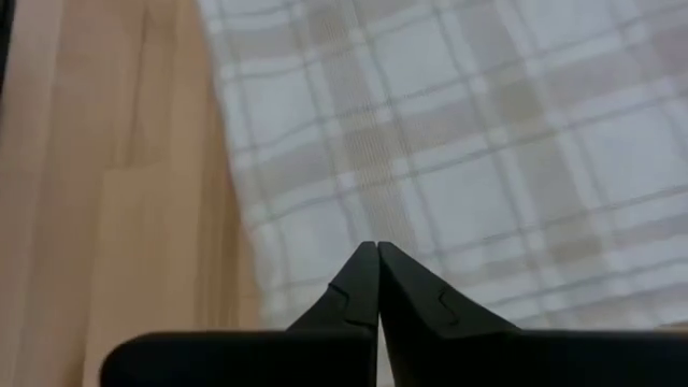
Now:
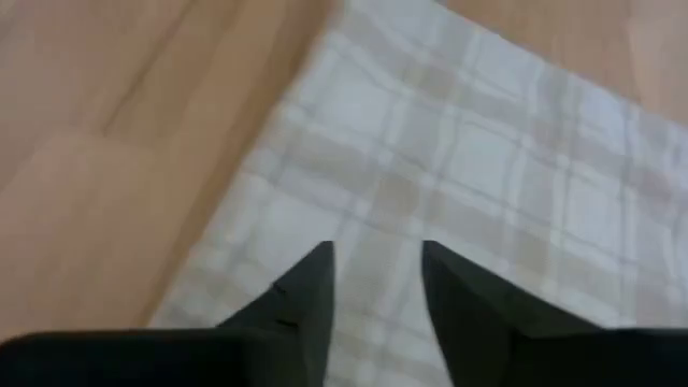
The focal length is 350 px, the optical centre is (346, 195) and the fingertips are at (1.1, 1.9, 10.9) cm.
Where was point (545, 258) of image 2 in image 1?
[535, 95]
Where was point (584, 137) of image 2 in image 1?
out of view
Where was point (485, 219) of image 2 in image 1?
[456, 106]
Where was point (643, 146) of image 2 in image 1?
out of view
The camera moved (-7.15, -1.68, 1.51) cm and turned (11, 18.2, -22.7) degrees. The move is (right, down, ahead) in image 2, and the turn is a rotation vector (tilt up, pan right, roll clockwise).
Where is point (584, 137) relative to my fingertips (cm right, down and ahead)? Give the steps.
Match in image 1: out of view, so can't triangulate
Estimated depth ≈ 22.2 cm
Right of the camera ≈ 15.2 cm
Down from the camera ≈ -3.8 cm
Offset = (right, down, depth) − fingertips = (15.2, -3.8, 22.2) − (1.1, 1.9, 10.9) = (14.1, -5.7, 11.3) cm
Between the fingers? no
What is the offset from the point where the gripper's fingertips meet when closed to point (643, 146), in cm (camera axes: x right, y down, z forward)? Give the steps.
Match in image 1: out of view, so can't triangulate
Estimated depth ≈ 23.3 cm
Right of the camera ≈ 20.0 cm
Down from the camera ≈ -3.3 cm
Offset = (right, down, depth) − fingertips = (20.0, -3.3, 23.3) − (1.1, 1.9, 10.9) = (18.9, -5.2, 12.4) cm
Between the fingers? no
